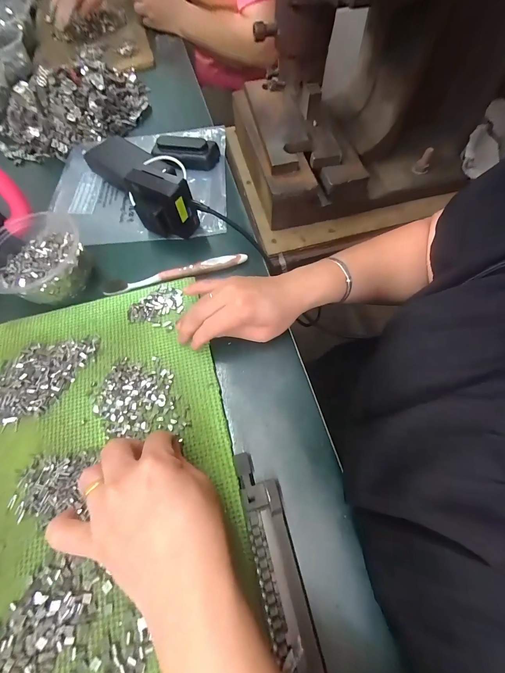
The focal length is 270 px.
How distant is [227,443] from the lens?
0.25 meters

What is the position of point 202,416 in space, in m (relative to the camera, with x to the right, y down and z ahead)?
(-0.050, 0.079, 0.262)

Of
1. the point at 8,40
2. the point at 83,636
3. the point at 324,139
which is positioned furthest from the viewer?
the point at 8,40

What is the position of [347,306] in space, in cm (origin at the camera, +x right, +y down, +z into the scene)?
(12.5, -3.9, 34.8)

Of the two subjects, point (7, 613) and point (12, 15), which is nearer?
point (7, 613)

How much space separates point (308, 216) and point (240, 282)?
16.8 cm

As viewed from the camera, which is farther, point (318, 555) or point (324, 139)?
point (324, 139)

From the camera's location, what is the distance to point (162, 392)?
0.893 feet

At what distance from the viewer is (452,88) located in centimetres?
32.7

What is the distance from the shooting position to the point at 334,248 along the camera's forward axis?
0.38m

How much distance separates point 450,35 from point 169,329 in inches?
17.04

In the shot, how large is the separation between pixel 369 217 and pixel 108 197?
0.40 meters

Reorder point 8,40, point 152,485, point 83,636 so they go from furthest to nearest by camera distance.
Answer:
point 8,40, point 83,636, point 152,485

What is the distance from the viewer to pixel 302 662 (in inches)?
7.26

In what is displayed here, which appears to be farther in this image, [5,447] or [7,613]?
[5,447]

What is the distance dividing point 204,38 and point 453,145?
2.212ft

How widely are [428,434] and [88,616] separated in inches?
11.10

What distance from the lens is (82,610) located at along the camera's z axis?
0.20 meters

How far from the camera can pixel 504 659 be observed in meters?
0.11

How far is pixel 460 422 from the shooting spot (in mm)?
149

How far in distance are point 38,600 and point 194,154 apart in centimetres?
54.6

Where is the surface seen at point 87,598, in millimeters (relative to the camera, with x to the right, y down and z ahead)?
(-130, 206, 209)

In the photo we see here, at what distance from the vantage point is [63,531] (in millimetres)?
168
